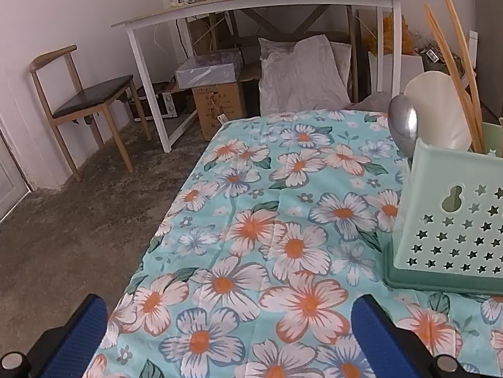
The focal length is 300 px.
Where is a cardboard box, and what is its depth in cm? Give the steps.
Pixel: (215, 98)
Opposite edges: (197, 114), (244, 104)
Size in pixels = sqrt((244 - 197)^2 + (114 - 104)^2) = 48 px
True size ≈ 24.2 cm
Distance = focal length * true size / size in pixels = 300 * 24.2 / 48 = 151.2 cm
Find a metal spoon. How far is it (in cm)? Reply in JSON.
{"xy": [401, 114], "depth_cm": 20.9}
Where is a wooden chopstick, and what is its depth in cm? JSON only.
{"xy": [467, 107], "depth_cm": 16.7}
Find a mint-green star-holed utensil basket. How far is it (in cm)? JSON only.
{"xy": [481, 223], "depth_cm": 17.3}
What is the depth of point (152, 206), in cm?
123.6
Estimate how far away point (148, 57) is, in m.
2.078
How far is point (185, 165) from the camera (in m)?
1.430
